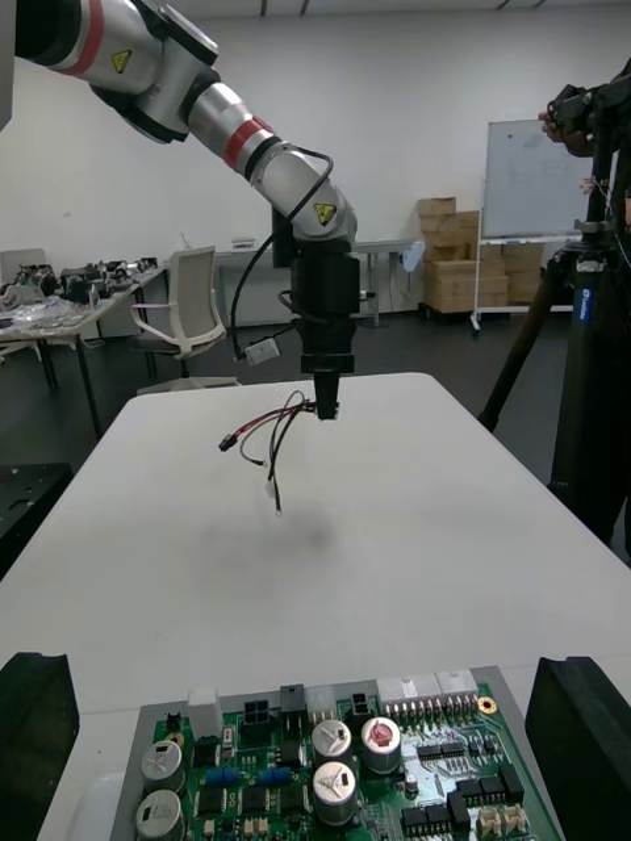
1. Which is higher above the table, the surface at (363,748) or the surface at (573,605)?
the surface at (363,748)
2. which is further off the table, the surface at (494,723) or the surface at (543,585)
the surface at (494,723)
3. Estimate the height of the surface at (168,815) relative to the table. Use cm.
15.8cm
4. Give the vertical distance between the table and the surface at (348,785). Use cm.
15.8cm
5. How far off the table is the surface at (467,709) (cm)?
14.5cm
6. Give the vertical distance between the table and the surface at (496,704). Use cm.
14.3cm
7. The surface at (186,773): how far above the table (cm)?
14.4cm
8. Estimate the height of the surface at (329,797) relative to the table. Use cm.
15.7cm
